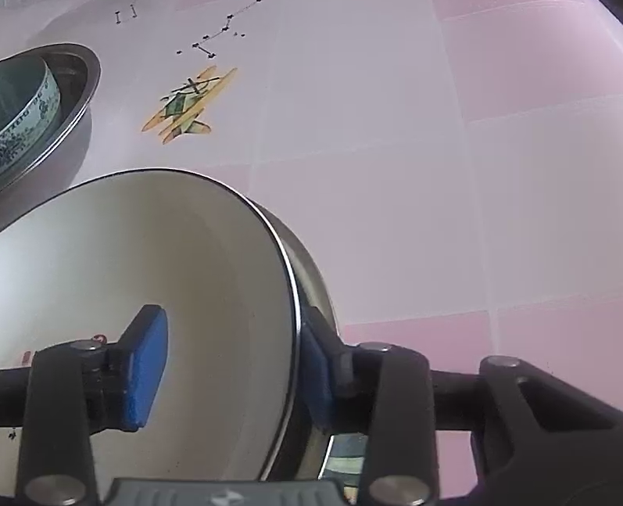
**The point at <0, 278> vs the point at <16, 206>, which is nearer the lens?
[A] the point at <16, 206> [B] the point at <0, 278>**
B

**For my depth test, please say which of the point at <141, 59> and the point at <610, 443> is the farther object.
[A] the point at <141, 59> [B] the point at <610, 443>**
A

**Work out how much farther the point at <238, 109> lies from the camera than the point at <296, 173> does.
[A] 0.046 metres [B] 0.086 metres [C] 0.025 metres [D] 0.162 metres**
A

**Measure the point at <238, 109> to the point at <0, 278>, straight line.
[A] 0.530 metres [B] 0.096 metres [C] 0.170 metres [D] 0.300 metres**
C

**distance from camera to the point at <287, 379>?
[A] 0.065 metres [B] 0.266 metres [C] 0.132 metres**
C

